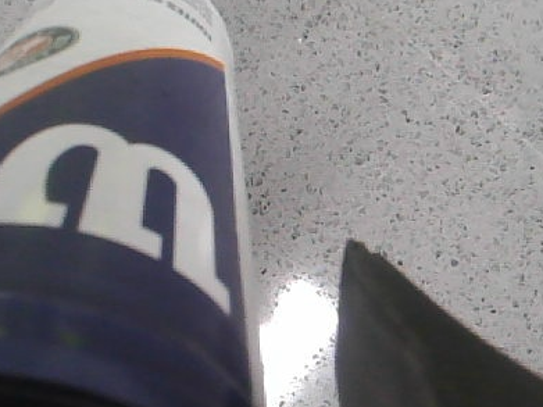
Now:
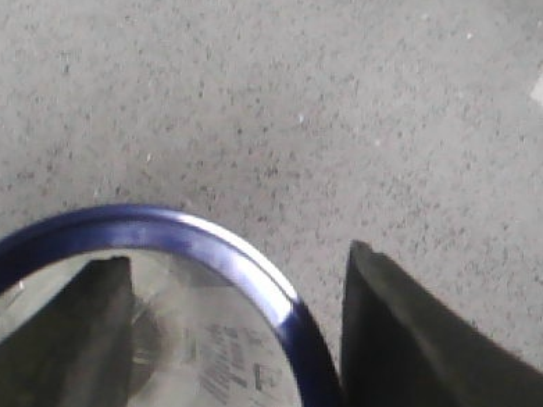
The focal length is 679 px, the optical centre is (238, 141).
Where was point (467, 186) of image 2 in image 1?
out of view
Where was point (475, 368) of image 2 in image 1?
on the gripper
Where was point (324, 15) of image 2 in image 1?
out of view
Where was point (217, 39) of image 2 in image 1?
out of view
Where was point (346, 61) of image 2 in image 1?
out of view
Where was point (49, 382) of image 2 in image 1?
on the gripper
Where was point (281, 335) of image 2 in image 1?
moved
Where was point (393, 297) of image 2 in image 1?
on the gripper
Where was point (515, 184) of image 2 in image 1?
out of view
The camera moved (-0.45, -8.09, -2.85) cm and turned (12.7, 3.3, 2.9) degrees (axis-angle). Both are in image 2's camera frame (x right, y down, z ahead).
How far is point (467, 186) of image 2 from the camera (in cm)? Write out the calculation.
Match in image 1: out of view, so can't triangulate
Estimated depth ≈ 37.5 cm
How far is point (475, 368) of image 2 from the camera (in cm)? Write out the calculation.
Match in image 1: it moves with the camera, so can't triangulate
Estimated depth ≈ 8.0 cm
